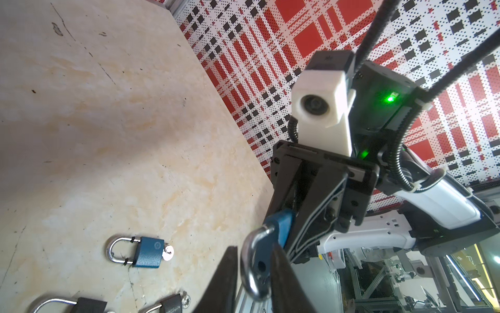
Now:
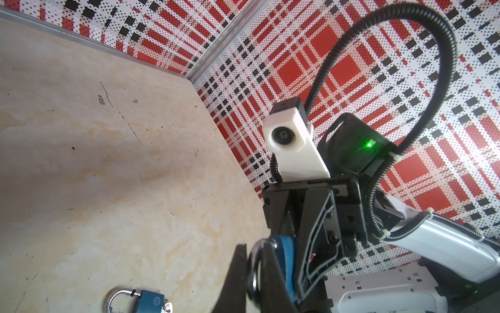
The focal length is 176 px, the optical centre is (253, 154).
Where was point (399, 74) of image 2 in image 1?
[415, 10]
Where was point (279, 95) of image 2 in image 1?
[276, 33]
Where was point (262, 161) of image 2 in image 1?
[256, 112]
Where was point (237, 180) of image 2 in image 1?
[230, 132]
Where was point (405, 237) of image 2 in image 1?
moved
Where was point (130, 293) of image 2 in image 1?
[130, 239]
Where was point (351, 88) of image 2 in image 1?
[359, 28]
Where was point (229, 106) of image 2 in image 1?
[218, 46]
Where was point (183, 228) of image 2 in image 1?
[177, 179]
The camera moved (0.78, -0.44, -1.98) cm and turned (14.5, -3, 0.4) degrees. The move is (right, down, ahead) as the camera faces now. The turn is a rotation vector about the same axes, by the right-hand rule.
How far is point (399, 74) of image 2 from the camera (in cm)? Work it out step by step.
In image 1: (415, 10)
Lens distortion: small, but non-square pixels can throw off triangulation
Depth ≈ 53.5 cm
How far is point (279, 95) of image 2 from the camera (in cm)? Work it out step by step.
In image 1: (276, 33)
Lens distortion: small, but non-square pixels can throw off triangulation
Depth ≈ 66.8 cm
